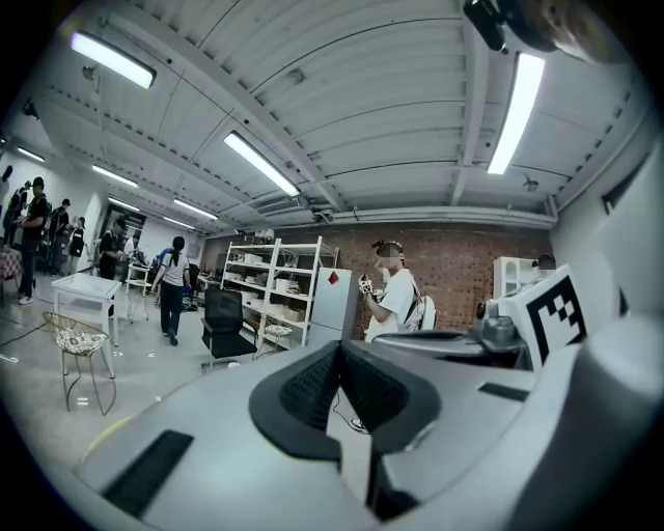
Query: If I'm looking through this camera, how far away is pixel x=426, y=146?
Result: 133.2 centimetres
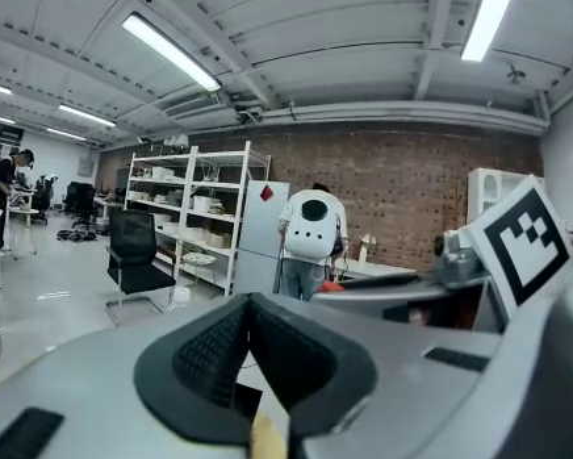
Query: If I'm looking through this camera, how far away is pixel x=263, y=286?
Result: 220.2 centimetres
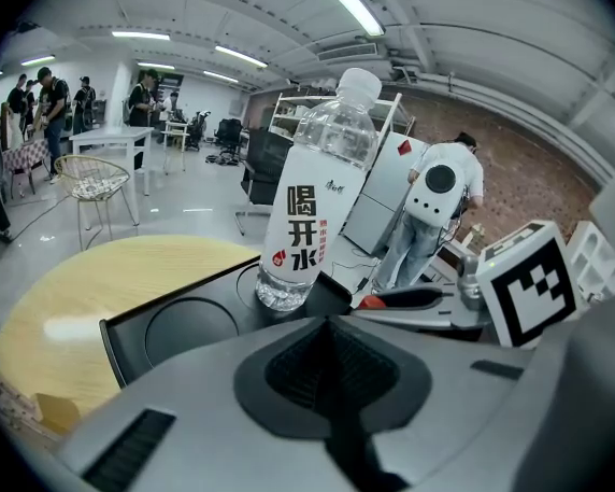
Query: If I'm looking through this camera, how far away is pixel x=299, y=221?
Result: 11.2 centimetres
